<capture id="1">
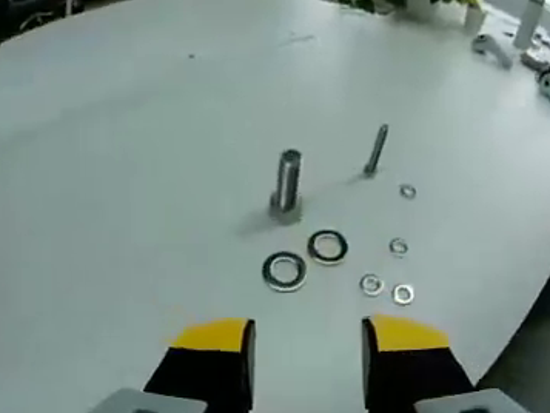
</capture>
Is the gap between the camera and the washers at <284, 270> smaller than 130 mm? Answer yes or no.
No.

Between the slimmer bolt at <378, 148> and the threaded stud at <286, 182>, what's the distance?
112 mm.

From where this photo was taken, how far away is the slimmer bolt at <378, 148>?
313 mm.

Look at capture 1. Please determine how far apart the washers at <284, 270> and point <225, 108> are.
240 mm.

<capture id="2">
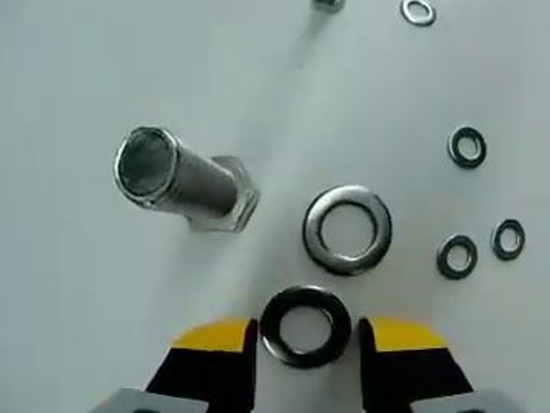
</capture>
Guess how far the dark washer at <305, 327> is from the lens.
127 mm.

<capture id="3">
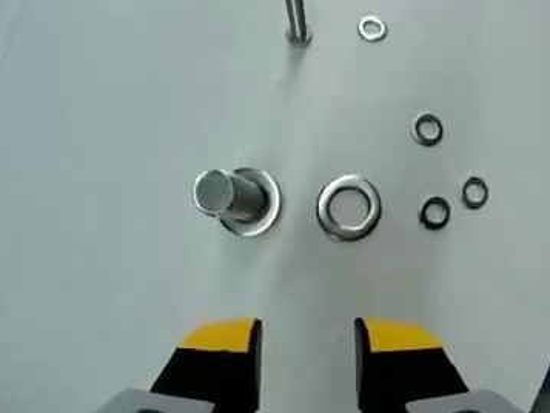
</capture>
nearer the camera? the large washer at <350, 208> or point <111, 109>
The large washer at <350, 208>.

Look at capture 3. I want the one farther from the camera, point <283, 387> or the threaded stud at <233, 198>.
Point <283, 387>.

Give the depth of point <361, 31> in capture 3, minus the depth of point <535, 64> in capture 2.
58 mm.

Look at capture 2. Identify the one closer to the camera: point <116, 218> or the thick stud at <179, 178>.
The thick stud at <179, 178>.

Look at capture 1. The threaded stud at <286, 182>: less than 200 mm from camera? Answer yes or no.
No.

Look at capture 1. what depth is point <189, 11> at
699 mm.

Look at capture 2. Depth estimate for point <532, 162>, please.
121 mm.

